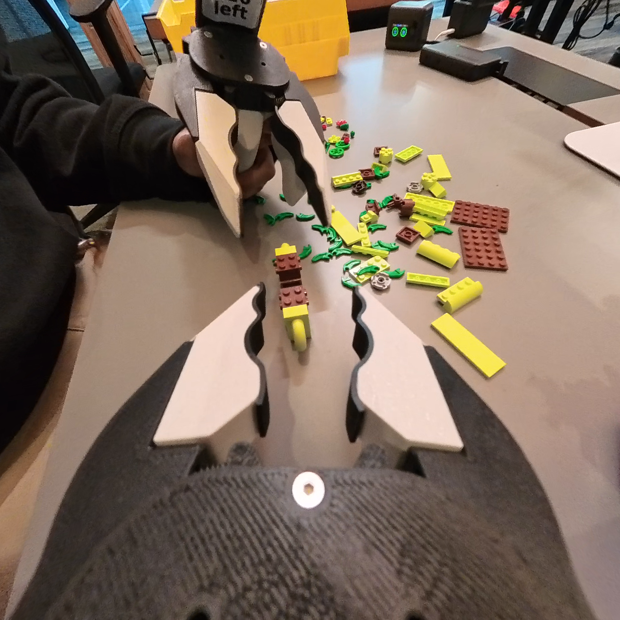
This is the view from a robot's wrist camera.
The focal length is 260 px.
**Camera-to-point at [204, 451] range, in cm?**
6.2cm

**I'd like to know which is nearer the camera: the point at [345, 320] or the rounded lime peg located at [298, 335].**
the rounded lime peg located at [298, 335]

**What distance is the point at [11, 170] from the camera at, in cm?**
22.6cm

